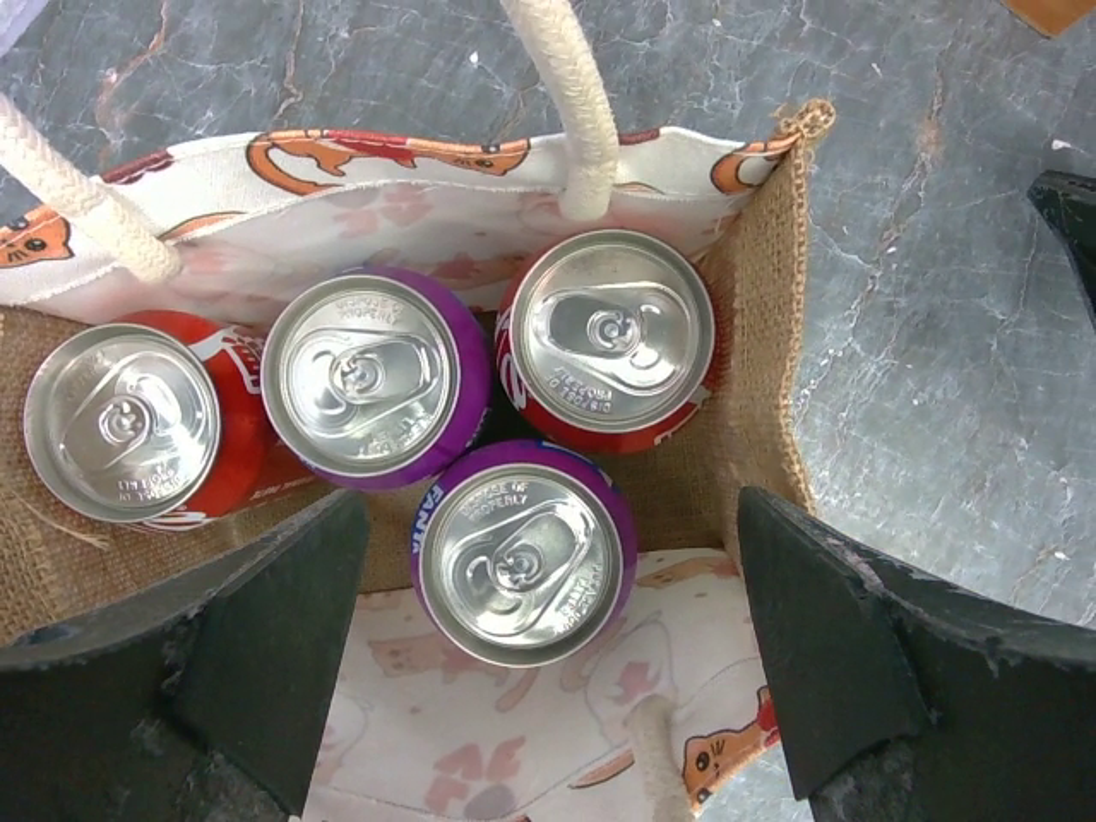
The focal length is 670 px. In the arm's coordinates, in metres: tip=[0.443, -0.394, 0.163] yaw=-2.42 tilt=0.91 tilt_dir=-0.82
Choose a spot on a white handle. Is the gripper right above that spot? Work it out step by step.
White handle: pixel (545, 24)
Spot straight below the gripper: (552, 486)
Gap right in the image ≈ 0.003 m
Gap up in the image ≈ 0.079 m
Image right, in the arm's axes = (cos(yaw), sin(yaw)) = (cos(-2.42), sin(-2.42)) = (-0.751, -0.661)
Image up, in the arm's axes = (-sin(yaw), cos(yaw)) = (0.661, -0.751)
Move = gap right × image right + gap up × image up = 0.003 × (-0.751, -0.661) + 0.079 × (0.661, -0.751) = (0.050, -0.061) m
New position = tip + move = (0.443, -0.394) + (0.050, -0.061) = (0.493, -0.455) m
Length of the move = √(0.050² + (-0.061)²) = 0.079 m
Lined up (within 0.02 m)? 0.079 ≥ 0.02, so no
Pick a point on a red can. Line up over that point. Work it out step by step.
Red can: pixel (146, 428)
Spot straight below the gripper: (552, 486)
Gap right in the image ≈ -0.109 m
Gap up in the image ≈ 0.016 m
Image right, in the arm's axes = (cos(yaw), sin(yaw)) = (cos(-2.42), sin(-2.42)) = (-0.751, -0.661)
Image up, in the arm's axes = (-sin(yaw), cos(yaw)) = (0.661, -0.751)
Move = gap right × image right + gap up × image up = -0.109 × (-0.751, -0.661) + 0.016 × (0.661, -0.751) = (0.092, 0.060) m
New position = tip + move = (0.443, -0.394) + (0.092, 0.060) = (0.535, -0.334) m
Length of the move = √(0.092² + 0.060²) = 0.110 m
Lined up already (within 0.02 m)? 0.110 ≥ 0.02, so no
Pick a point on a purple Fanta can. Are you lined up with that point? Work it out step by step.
Purple Fanta can: pixel (374, 358)
Spot straight below the gripper: (552, 486)
Gap right in the image ≈ -0.048 m
Gap up in the image ≈ 0.034 m
Image right, in the arm's axes = (cos(yaw), sin(yaw)) = (cos(-2.42), sin(-2.42)) = (-0.751, -0.661)
Image up, in the arm's axes = (-sin(yaw), cos(yaw)) = (0.661, -0.751)
Move = gap right × image right + gap up × image up = -0.048 × (-0.751, -0.661) + 0.034 × (0.661, -0.751) = (0.059, 0.006) m
New position = tip + move = (0.443, -0.394) + (0.059, 0.006) = (0.502, -0.388) m
Length of the move = √(0.059² + 0.006²) = 0.059 m
Lined up (within 0.02 m)? 0.059 ≥ 0.02, so no
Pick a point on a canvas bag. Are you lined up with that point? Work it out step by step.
Canvas bag: pixel (218, 226)
Spot straight below the gripper: (552, 486)
Gap right in the image ≈ -0.084 m
Gap up in the image ≈ 0.067 m
Image right, in the arm's axes = (cos(yaw), sin(yaw)) = (cos(-2.42), sin(-2.42)) = (-0.751, -0.661)
Image up, in the arm's axes = (-sin(yaw), cos(yaw)) = (0.661, -0.751)
Move = gap right × image right + gap up × image up = -0.084 × (-0.751, -0.661) + 0.067 × (0.661, -0.751) = (0.107, 0.005) m
New position = tip + move = (0.443, -0.394) + (0.107, 0.005) = (0.550, -0.389) m
Length of the move = √(0.107² + 0.005²) = 0.107 m
Lined up (within 0.02 m)? 0.107 ≥ 0.02, so no
